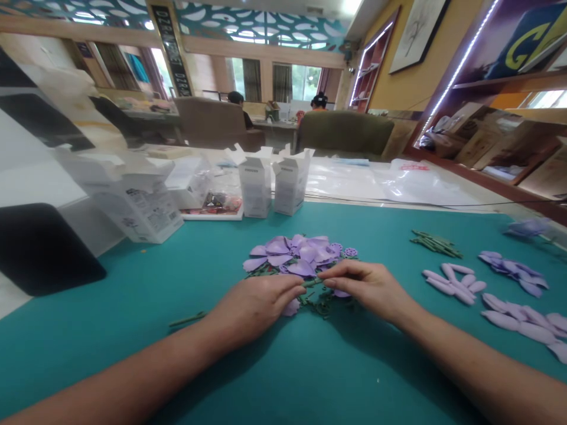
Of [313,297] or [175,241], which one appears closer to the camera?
[313,297]

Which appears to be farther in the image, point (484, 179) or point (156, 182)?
point (484, 179)

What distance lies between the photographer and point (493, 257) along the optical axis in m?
0.37

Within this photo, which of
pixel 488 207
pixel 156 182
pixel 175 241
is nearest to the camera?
pixel 156 182

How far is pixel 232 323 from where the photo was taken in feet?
0.60

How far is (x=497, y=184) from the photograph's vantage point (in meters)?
0.65

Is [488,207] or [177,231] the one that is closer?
[177,231]

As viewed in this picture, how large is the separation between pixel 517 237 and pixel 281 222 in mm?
678

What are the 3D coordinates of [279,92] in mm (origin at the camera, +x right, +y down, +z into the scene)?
(-77, -4611, 5438)

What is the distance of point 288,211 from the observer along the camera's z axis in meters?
0.52

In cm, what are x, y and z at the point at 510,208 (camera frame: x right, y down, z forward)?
(79.1, -1.7, 55.0)

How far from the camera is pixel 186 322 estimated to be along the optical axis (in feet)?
0.82

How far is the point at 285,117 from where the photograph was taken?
3.94 m

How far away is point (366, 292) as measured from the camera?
20.7 centimetres

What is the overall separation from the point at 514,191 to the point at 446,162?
408 millimetres

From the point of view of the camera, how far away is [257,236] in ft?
1.43

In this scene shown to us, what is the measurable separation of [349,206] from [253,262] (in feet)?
1.25

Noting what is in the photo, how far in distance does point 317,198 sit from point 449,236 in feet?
1.35

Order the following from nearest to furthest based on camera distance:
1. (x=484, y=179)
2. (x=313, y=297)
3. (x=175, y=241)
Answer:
(x=313, y=297) < (x=175, y=241) < (x=484, y=179)

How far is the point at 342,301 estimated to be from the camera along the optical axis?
282 millimetres

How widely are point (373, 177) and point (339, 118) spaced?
35.44 inches

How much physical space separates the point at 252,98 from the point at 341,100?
2577 millimetres

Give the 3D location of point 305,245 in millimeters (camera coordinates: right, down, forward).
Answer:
(47, 93, 391)
